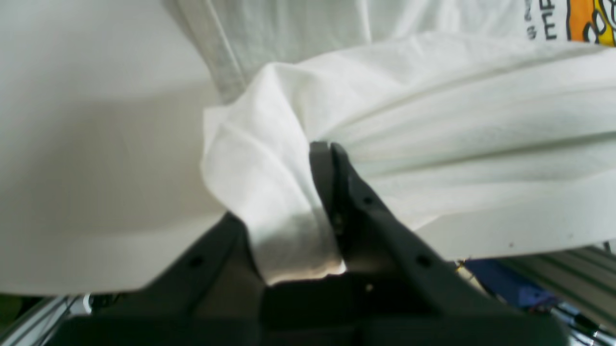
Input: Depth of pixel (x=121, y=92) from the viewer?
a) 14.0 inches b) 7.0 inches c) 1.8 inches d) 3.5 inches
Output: b
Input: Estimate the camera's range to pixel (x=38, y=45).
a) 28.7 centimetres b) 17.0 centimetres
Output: b
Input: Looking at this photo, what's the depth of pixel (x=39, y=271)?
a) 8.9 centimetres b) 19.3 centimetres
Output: b
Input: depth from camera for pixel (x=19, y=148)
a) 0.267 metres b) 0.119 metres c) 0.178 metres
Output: c
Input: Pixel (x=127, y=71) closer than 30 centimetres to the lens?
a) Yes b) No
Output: a
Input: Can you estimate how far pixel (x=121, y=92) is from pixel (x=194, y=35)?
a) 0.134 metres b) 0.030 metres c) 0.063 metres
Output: c
